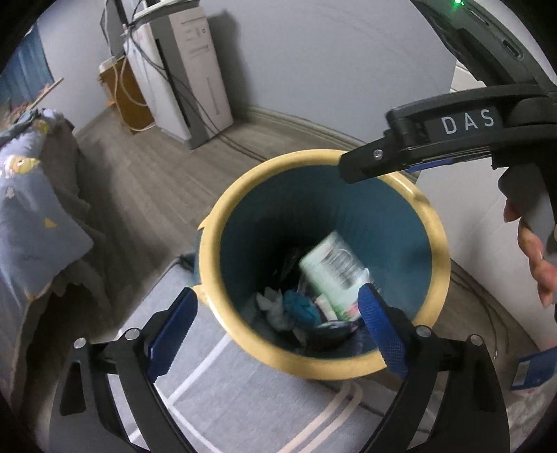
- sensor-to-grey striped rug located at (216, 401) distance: 14.9cm
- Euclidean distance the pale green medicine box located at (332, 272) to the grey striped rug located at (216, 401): 25.9cm
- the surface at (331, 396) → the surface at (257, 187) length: 24.2cm
